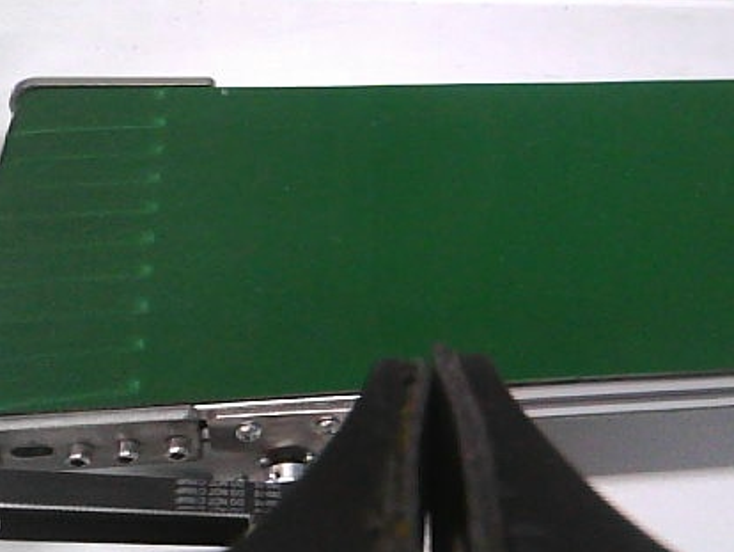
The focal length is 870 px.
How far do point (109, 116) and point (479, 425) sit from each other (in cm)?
29.1

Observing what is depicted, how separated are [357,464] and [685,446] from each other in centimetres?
29.7

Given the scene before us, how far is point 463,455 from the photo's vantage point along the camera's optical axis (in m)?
0.091

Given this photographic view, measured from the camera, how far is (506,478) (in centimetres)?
8.2

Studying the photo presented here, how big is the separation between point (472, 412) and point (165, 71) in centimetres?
41.3

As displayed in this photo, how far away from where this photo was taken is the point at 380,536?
0.072 meters

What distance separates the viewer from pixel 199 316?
29.6 cm

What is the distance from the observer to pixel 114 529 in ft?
0.921

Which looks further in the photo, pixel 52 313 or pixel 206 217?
pixel 206 217

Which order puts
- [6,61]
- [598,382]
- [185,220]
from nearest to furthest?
[598,382], [185,220], [6,61]

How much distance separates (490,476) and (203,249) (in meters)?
0.242

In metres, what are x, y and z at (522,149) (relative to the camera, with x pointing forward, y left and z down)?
(0.351, -0.064, -0.052)

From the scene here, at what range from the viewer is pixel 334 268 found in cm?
31.0

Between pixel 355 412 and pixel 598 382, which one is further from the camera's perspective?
pixel 598 382

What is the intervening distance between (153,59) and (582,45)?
0.813 feet

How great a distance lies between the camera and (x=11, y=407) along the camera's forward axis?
27.2cm

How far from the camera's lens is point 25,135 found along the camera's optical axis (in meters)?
0.342

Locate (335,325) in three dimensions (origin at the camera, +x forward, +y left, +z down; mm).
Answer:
(295, 10, 17)

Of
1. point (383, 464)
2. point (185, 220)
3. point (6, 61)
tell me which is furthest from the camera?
point (6, 61)

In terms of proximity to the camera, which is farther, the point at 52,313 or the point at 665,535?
the point at 665,535

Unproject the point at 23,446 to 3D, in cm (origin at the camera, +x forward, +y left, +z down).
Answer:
(27.1, 10.1, 5.0)

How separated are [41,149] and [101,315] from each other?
0.083 meters

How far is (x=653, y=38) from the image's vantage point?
51.5 cm
